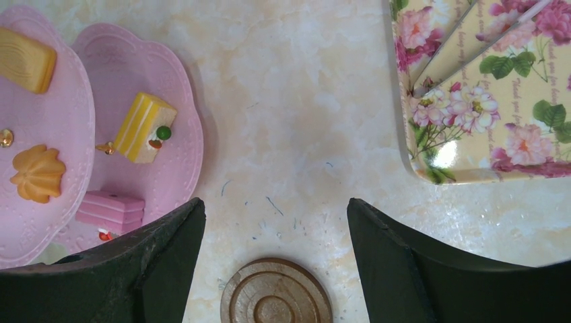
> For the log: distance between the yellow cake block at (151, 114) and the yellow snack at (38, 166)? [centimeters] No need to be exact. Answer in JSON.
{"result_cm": 10}
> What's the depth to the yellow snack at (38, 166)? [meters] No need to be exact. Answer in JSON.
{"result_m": 0.21}
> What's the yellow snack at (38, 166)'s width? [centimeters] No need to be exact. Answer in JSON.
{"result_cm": 3}
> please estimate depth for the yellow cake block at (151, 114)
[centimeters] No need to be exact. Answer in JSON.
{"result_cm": 28}
